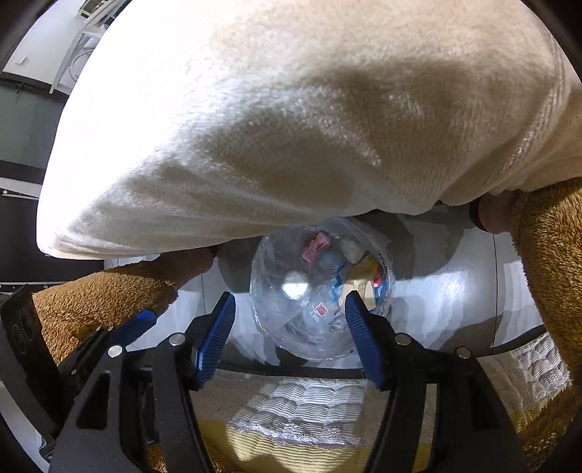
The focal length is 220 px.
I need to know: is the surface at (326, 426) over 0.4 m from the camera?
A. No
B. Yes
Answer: A. No
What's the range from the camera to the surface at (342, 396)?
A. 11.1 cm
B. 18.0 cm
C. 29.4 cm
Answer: C. 29.4 cm
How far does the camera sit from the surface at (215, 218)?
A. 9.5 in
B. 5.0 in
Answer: B. 5.0 in
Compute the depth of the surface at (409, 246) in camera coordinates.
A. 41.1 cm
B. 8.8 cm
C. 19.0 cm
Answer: A. 41.1 cm
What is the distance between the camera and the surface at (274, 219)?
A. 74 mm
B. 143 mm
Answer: B. 143 mm
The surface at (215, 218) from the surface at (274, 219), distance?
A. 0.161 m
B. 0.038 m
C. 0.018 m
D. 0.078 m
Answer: B. 0.038 m
